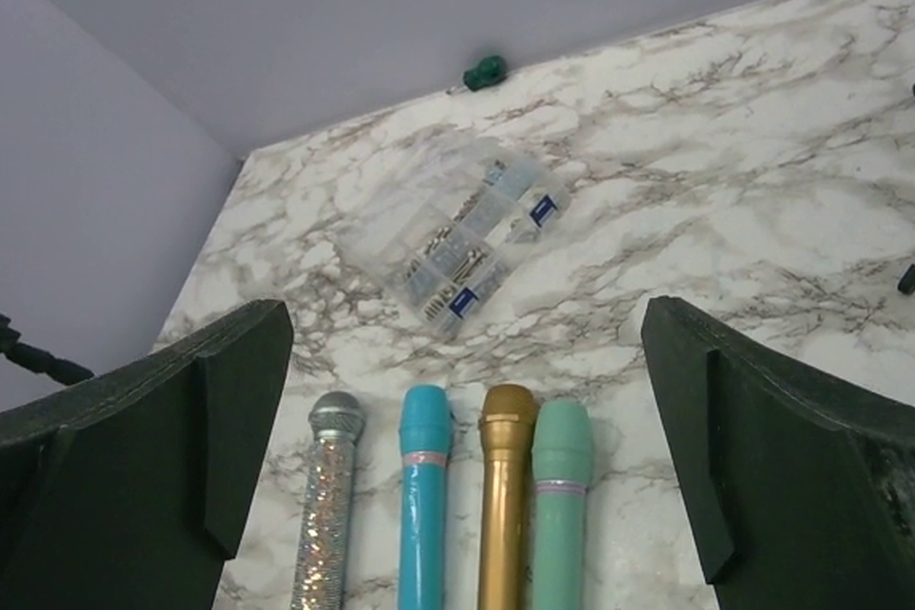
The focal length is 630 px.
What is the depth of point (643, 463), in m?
0.464
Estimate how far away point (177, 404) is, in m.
0.095
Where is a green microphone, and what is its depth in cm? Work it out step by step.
Position in the image: (563, 449)
Edge pixels: (537, 504), (583, 504)
Span in the image = 583 - 537 = 46 px
True span ≈ 3.3 cm
Depth = focal length · true span / span in the image = 630 · 3.3 / 46 = 45.2 cm
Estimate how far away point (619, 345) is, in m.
0.529
